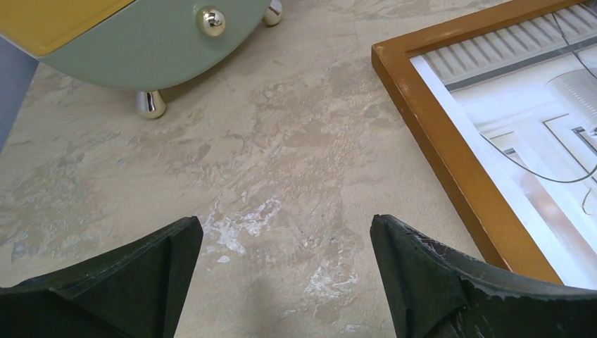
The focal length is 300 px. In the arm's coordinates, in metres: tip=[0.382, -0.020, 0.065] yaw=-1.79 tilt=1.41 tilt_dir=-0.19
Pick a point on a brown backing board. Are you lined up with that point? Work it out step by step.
Brown backing board: at (506, 246)
Where the gripper would land, going straight down: (305, 255)
Gap right in the image ≈ 0.109 m
Gap up in the image ≈ -0.007 m (measured parallel to the ground, though from here the point appears above the landing spot)
Image right, in the arm's axes = (cos(yaw), sin(yaw)) = (cos(-1.79), sin(-1.79)) = (-0.217, -0.976)
Image up, in the arm's axes = (-sin(yaw), cos(yaw)) = (0.976, -0.217)
Move = gap right × image right + gap up × image up = 0.109 × (-0.217, -0.976) + (-0.007) × (0.976, -0.217) = (-0.030, -0.105) m
New position = tip + move = (0.382, -0.020) + (-0.030, -0.105) = (0.352, -0.125) m
Distance to move = √((-0.030)² + (-0.105)²) = 0.109 m
Lined up (within 0.02 m)? 0.109 ≥ 0.02, so no
